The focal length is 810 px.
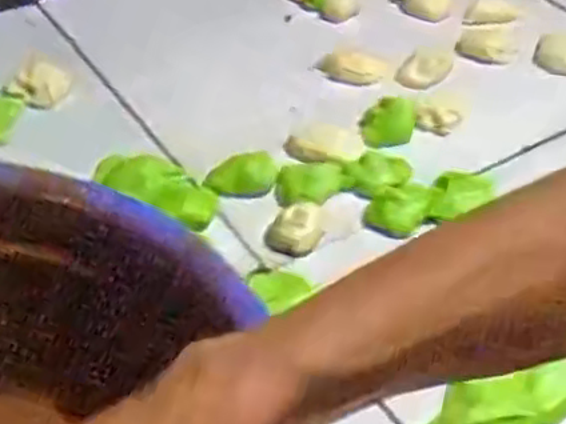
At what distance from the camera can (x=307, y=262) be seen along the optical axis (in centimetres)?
62.2

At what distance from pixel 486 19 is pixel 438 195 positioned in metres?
0.209

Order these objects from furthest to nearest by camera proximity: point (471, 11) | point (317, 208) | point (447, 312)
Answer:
point (471, 11) → point (317, 208) → point (447, 312)

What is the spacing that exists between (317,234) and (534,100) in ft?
1.074

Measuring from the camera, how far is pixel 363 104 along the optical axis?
79.7 cm

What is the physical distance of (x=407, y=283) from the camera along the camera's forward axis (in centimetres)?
30.3

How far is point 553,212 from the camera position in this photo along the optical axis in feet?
1.019

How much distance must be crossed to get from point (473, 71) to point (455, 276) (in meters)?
0.526

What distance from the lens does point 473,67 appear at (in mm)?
788

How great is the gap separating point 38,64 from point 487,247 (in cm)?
51.1

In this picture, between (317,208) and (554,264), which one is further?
(317,208)

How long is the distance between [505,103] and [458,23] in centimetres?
9.8

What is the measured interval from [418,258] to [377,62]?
0.537 m

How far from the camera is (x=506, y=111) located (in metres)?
0.796

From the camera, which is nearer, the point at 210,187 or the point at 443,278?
the point at 443,278

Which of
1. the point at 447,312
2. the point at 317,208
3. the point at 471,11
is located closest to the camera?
the point at 447,312

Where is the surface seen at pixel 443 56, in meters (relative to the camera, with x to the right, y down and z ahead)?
(0.161, -0.156, 0.797)

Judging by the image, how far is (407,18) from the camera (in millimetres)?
774

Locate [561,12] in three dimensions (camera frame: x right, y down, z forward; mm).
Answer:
(273, -196, 764)

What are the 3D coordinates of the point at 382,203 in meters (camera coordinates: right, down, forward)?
(0.081, -0.007, 0.656)

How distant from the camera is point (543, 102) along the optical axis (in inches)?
32.07

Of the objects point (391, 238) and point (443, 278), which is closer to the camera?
point (443, 278)

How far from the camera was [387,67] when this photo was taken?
817 mm
